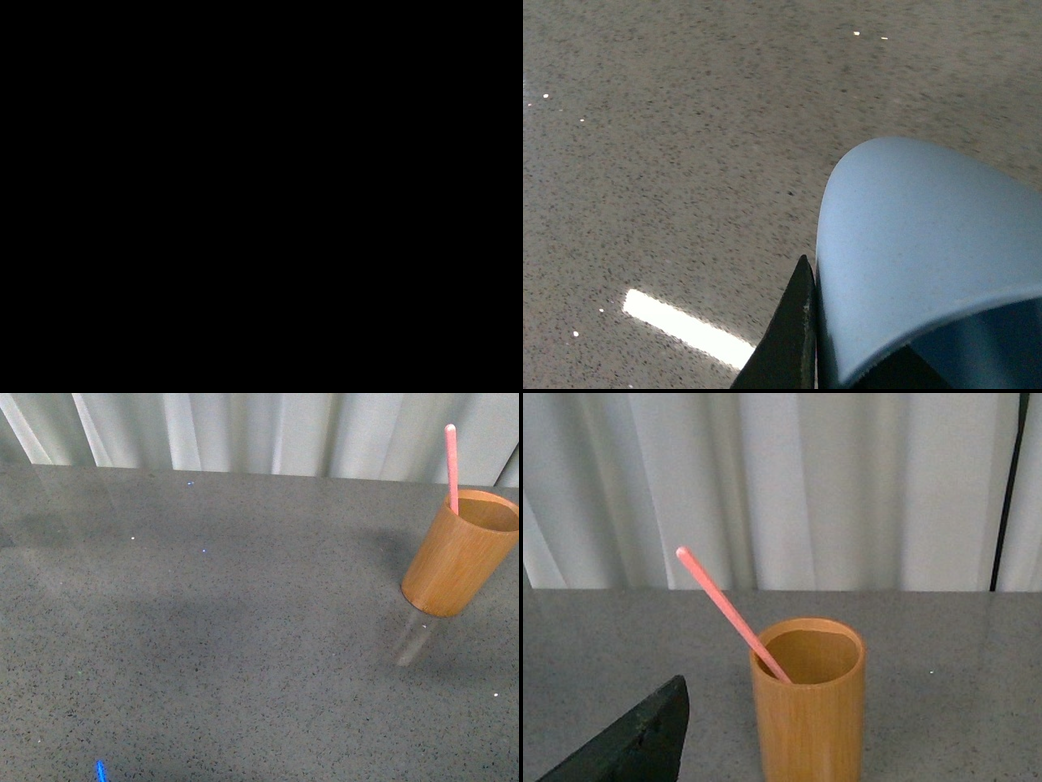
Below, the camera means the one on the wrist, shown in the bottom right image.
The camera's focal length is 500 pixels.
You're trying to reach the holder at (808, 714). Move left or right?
left
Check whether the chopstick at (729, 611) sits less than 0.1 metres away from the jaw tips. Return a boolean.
false
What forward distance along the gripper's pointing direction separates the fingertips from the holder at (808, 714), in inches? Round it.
6 inches
